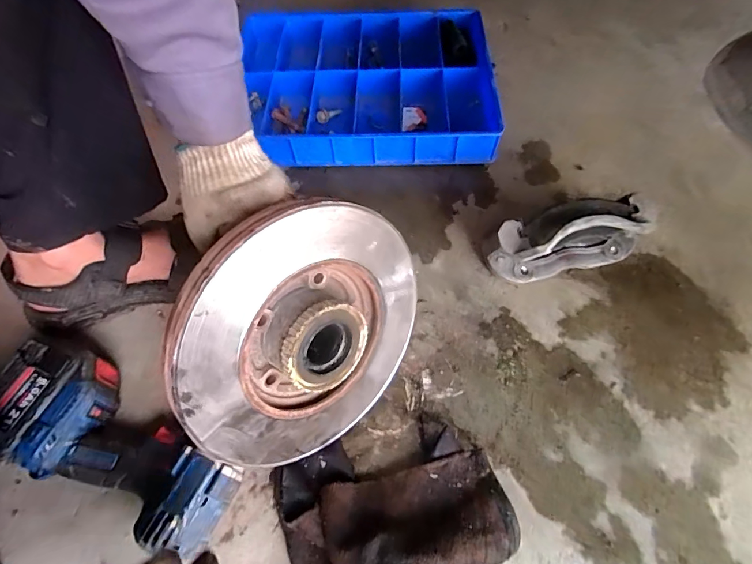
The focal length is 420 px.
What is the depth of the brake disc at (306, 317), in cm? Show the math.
Opposite edges: (290, 199), (290, 462)
Physical size ≈ 23.7 cm
Size in pixels = 462 - 199 = 263 px
Distance = focal length × physical size / size in pixels = 420 × 23.7 / 263 = 37.8 cm
